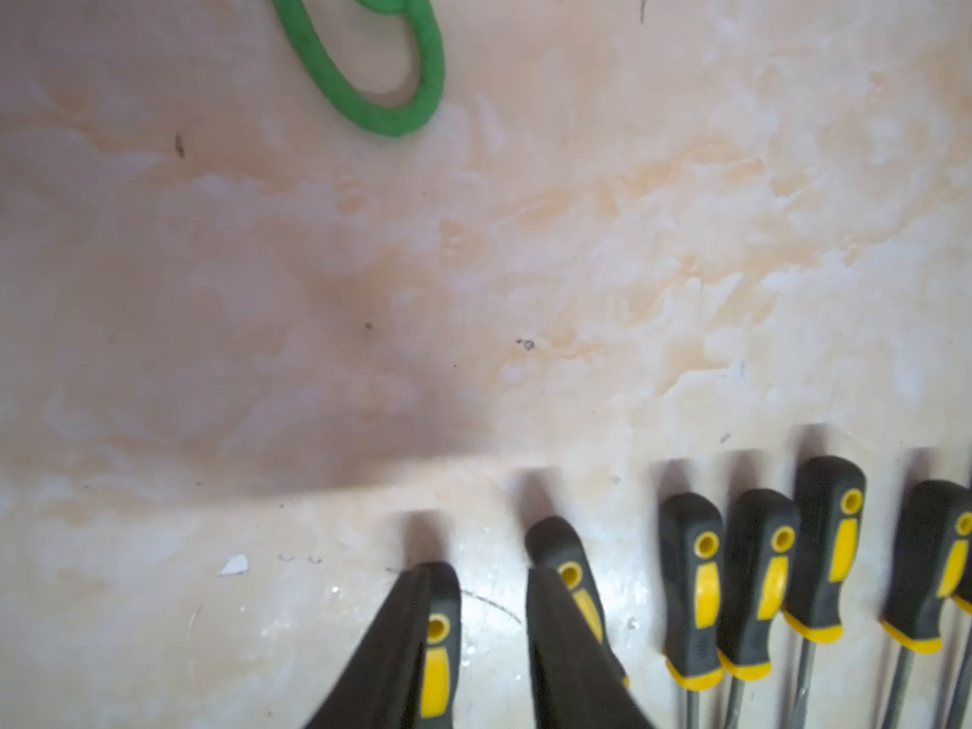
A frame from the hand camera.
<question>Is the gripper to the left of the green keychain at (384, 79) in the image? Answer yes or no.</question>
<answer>No</answer>
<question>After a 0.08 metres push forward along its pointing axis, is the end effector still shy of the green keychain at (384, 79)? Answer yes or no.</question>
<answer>No</answer>
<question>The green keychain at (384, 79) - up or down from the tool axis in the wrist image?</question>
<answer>up</answer>
